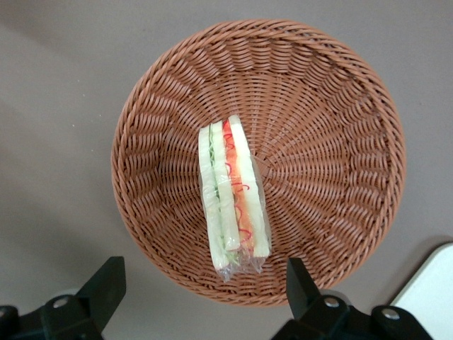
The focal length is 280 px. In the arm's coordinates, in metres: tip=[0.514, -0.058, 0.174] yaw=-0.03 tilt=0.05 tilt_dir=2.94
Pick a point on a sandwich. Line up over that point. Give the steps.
Sandwich: at (233, 195)
Where the gripper would land: (217, 222)
Error right in the picture ≈ 0.013 m
Error up in the picture ≈ 0.021 m
Picture right, in the arm's axes = (cos(yaw), sin(yaw)) = (cos(-0.03), sin(-0.03)) = (1.000, -0.030)
Picture up, in the arm's axes = (-sin(yaw), cos(yaw)) = (0.030, 1.000)
Move = error right · picture right + error up · picture up = 0.013 · (1.000, -0.030) + 0.021 · (0.030, 1.000) = (0.014, 0.021) m
New position = tip + move = (0.514, -0.058) + (0.014, 0.021) = (0.528, -0.037) m
Length of the move = √(0.014² + 0.021²) = 0.025 m
Lined up to begin with (within 0.02 m)? 0.025 ≥ 0.02, so no
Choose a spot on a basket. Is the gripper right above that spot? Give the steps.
Basket: at (333, 142)
Where the gripper would land: (217, 222)
Error right in the picture ≈ 0.123 m
Error up in the picture ≈ 0.062 m
Picture right, in the arm's axes = (cos(yaw), sin(yaw)) = (cos(-0.03), sin(-0.03)) = (1.000, -0.030)
Picture up, in the arm's axes = (-sin(yaw), cos(yaw)) = (0.030, 1.000)
Move = error right · picture right + error up · picture up = 0.123 · (1.000, -0.030) + 0.062 · (0.030, 1.000) = (0.125, 0.058) m
New position = tip + move = (0.514, -0.058) + (0.125, 0.058) = (0.639, 0.000) m
Length of the move = √(0.125² + 0.058²) = 0.138 m
Lined up (within 0.02 m)? 0.138 ≥ 0.02, so no
